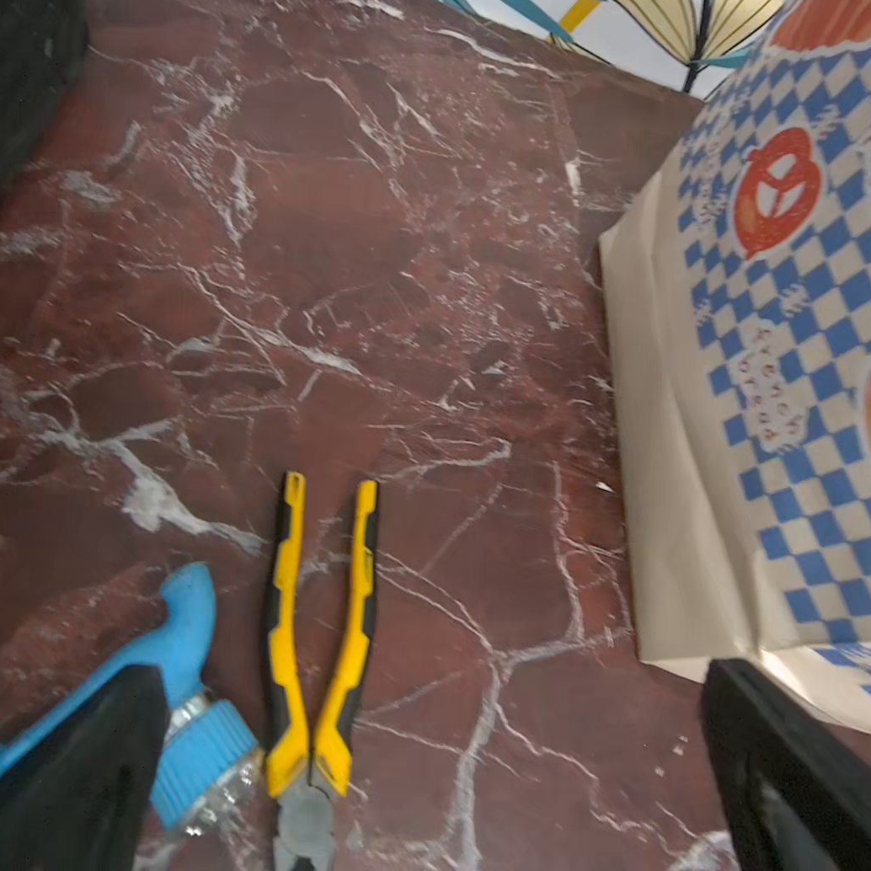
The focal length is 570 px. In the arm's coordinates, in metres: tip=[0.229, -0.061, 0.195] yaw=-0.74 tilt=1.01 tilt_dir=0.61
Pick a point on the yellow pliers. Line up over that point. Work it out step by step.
Yellow pliers: at (305, 778)
Going straight down, the gripper lands at: (297, 691)
Offset right in the image ≈ 0.006 m
Offset up in the image ≈ -0.029 m
Image right, in the arm's axes = (cos(yaw), sin(yaw)) = (cos(-0.74), sin(-0.74)) = (0.738, -0.674)
Image up, in the arm's axes = (-sin(yaw), cos(yaw)) = (0.674, 0.738)
Move = offset right * image right + offset up * image up = 0.006 * (0.738, -0.674) + (-0.029) * (0.674, 0.738) = (-0.015, -0.025) m
New position = tip + move = (0.229, -0.061) + (-0.015, -0.025) = (0.214, -0.086) m
Length of the move = sqrt((-0.015)^2 + (-0.025)^2) = 0.029 m
Lined up already (within 0.02 m)? 0.029 >= 0.02, so no
